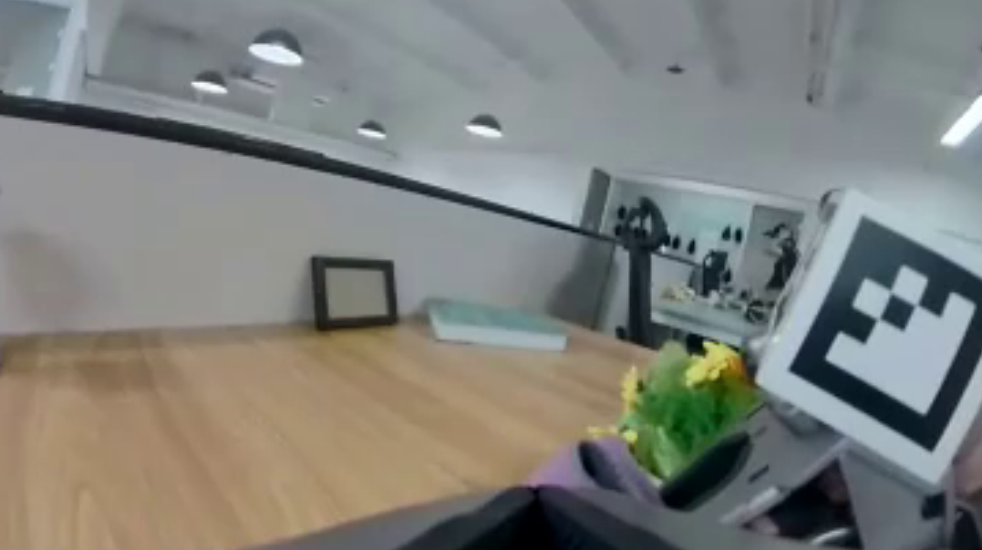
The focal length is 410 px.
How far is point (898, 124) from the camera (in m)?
3.73
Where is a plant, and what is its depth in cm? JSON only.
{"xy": [682, 403], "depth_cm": 25.7}
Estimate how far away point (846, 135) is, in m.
4.14
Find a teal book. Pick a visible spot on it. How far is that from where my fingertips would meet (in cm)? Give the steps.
Where the fingertips would meet: at (556, 475), depth ≈ 11.0 cm
Teal book: at (477, 324), depth ≈ 71.5 cm
Forward = object depth − fingertip depth = 71.5 − 11.0 = 60.5 cm
Right of the fingertips ≈ -9.7 cm
Down from the fingertips ≈ 1.3 cm
Total distance = √(forward² + right² + down²) = √(60.5² + (-9.7)² + 1.3²) = 61.3 cm
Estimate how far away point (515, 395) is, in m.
0.51
